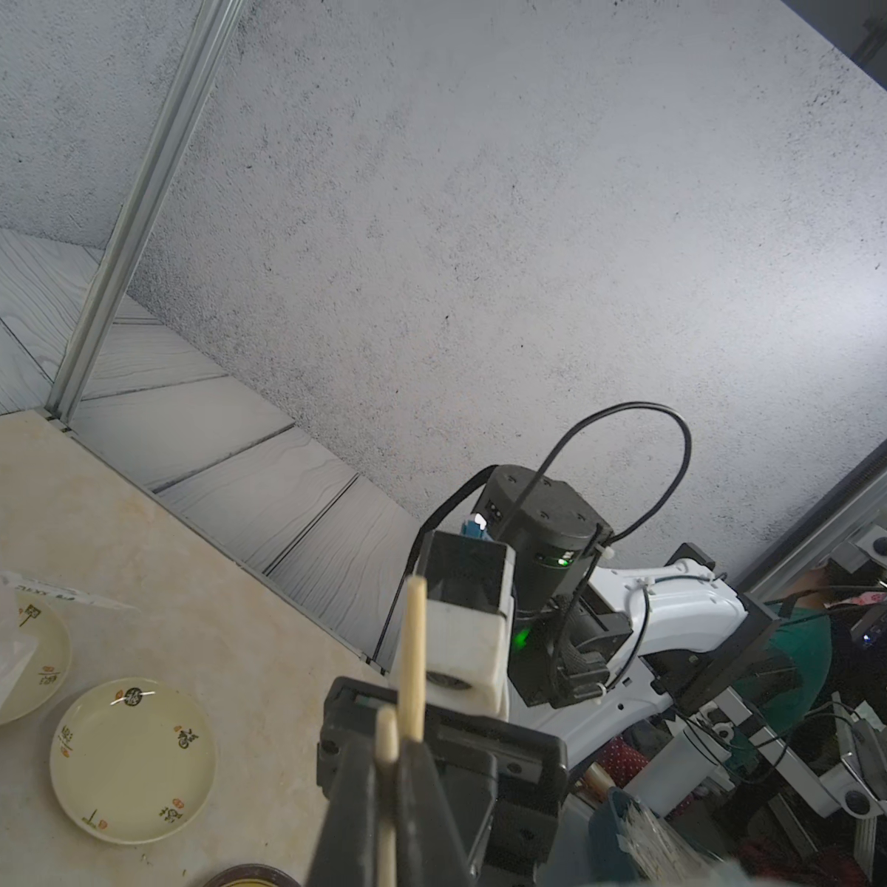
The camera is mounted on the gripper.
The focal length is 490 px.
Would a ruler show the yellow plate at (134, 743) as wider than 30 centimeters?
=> No
